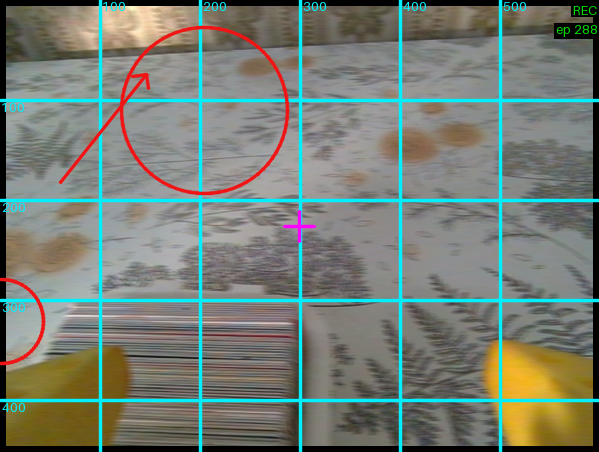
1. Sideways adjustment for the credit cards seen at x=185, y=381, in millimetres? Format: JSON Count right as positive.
{"right_mm": -37}
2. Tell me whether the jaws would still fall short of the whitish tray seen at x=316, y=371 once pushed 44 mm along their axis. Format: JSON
{"result": false}
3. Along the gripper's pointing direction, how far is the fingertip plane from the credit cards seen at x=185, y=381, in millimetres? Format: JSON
{"result_mm": 9}
